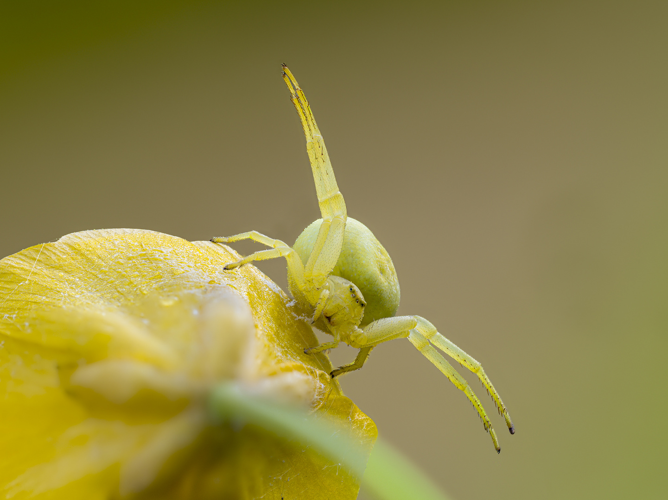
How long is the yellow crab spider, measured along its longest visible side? Approximately 2.1 cm.
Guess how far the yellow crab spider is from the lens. Approximately 2.9 cm.
